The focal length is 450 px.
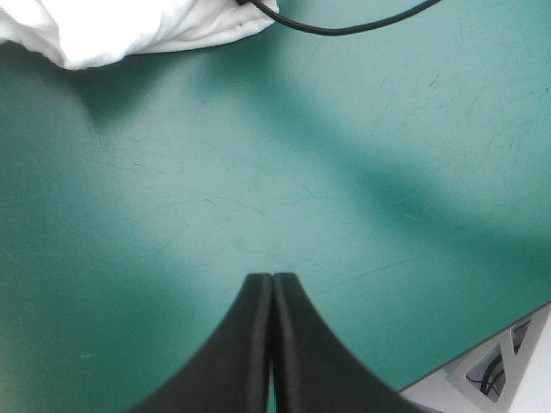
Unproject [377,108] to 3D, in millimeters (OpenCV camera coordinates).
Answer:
(93, -89, 408)

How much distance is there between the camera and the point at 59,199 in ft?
1.091

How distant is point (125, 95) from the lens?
354mm

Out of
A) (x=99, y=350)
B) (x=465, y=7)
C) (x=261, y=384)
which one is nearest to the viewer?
(x=261, y=384)

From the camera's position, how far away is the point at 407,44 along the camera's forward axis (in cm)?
42.5

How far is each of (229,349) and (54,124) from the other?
316mm

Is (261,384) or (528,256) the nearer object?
(261,384)

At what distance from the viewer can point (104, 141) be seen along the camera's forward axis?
0.346 metres

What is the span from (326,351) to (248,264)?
281 millimetres

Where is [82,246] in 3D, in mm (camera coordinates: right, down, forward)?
(-141, 30, 332)

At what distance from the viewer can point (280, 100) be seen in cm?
38.6

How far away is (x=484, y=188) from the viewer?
16.69 inches

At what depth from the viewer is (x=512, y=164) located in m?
0.435

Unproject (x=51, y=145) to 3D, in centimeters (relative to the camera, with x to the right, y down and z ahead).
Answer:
(-16.8, -4.6, 33.6)

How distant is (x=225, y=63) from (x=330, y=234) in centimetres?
17.0

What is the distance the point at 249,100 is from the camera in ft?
1.244

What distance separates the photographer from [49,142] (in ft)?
1.103

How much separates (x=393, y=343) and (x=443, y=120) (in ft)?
0.681

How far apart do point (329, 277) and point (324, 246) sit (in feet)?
0.086

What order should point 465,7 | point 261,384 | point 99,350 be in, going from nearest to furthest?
1. point 261,384
2. point 99,350
3. point 465,7

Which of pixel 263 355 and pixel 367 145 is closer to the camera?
pixel 263 355

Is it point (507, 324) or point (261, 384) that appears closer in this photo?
point (261, 384)

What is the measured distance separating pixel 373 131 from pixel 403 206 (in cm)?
7.2
